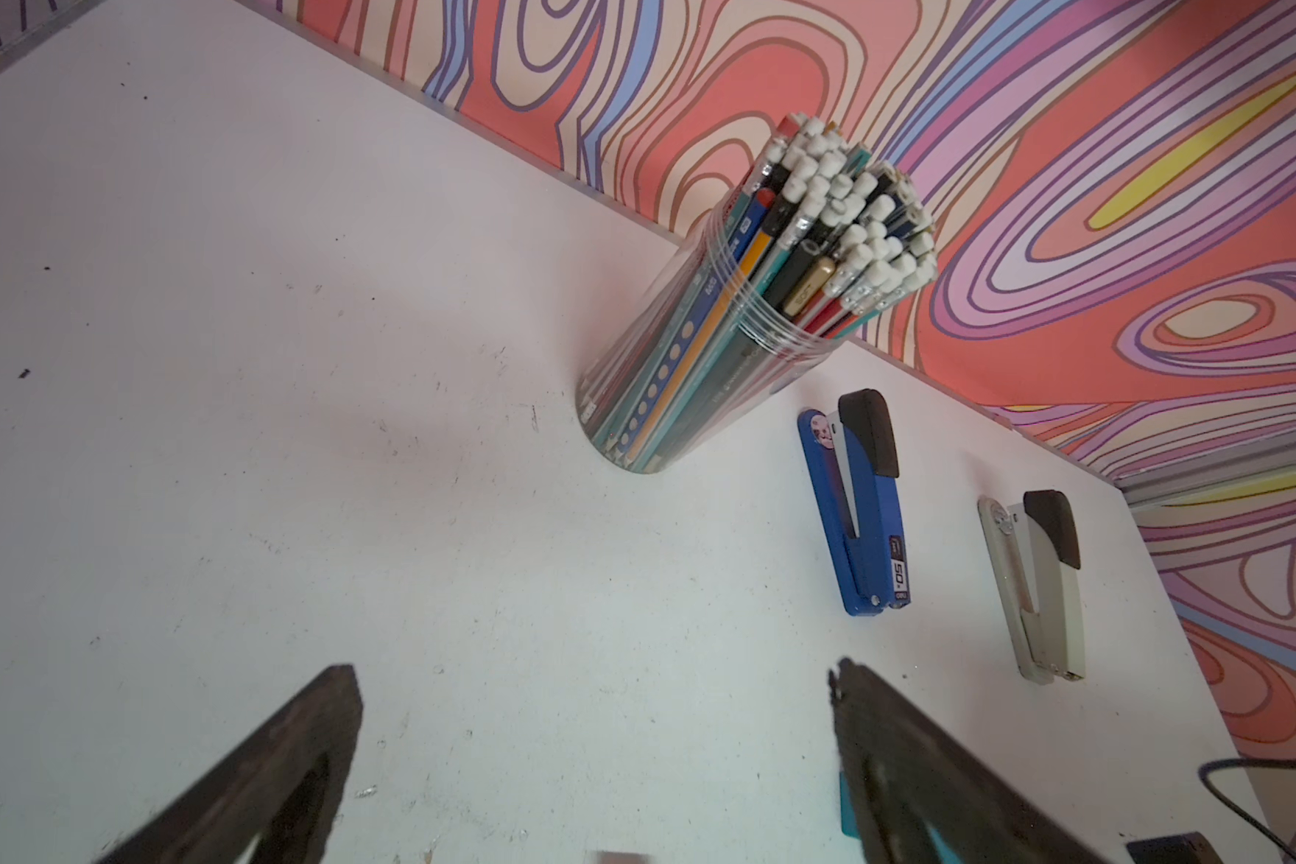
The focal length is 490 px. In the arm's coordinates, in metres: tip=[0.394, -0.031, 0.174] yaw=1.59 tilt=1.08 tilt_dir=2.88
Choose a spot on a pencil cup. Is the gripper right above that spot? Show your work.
Pencil cup: at (724, 347)
Spot straight below the gripper: (428, 716)
Error right in the picture ≈ 0.084 m
Error up in the picture ≈ 0.131 m
Picture right, in the arm's axes = (cos(yaw), sin(yaw)) = (cos(1.59), sin(1.59)) = (-0.019, 1.000)
Picture up, in the arm's axes = (-sin(yaw), cos(yaw)) = (-1.000, -0.019)
Move = error right × picture right + error up × picture up = 0.084 × (-0.019, 1.000) + 0.131 × (-1.000, -0.019) = (-0.133, 0.082) m
New position = tip + move = (0.394, -0.031) + (-0.133, 0.082) = (0.261, 0.051) m
Length of the move = √((-0.133)² + 0.082²) = 0.156 m
Lined up (within 0.02 m)? 0.156 ≥ 0.02, so no
